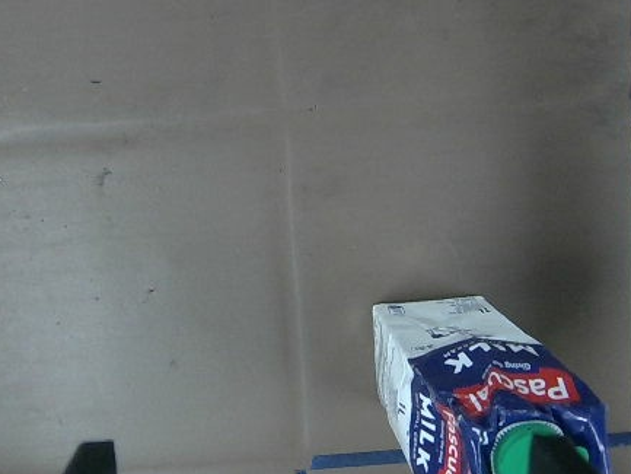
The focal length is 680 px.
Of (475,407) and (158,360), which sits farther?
(158,360)

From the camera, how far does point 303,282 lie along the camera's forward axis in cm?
45.2

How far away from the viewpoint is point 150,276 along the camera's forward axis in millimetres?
444

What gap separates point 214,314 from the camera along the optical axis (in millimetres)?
451

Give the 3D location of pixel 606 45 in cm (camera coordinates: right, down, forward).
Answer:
(18.6, -12.2, 44.1)

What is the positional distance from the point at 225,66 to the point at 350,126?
89 millimetres

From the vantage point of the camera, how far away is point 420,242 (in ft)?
1.486

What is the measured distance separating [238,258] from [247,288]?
21mm

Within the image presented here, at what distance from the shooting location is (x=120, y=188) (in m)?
0.434

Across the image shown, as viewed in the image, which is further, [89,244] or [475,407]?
[89,244]

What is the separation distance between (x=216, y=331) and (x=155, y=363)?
0.154 ft

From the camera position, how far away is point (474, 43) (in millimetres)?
435

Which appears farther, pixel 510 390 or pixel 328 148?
pixel 328 148

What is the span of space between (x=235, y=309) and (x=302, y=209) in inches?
3.18

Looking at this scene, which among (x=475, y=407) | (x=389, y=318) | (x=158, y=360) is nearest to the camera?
(x=475, y=407)

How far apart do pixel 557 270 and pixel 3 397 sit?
1.252 feet

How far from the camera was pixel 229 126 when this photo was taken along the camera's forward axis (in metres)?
0.432

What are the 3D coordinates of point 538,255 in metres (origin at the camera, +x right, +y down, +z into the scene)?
(0.147, 0.012, 0.460)

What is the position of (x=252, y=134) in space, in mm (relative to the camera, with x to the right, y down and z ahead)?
(-41, -66, 434)

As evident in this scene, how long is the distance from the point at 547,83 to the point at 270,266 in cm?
21.4

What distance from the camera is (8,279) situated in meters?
0.437

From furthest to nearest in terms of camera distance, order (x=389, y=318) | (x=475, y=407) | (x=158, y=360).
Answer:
(x=158, y=360) → (x=389, y=318) → (x=475, y=407)

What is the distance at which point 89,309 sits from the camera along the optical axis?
445 millimetres
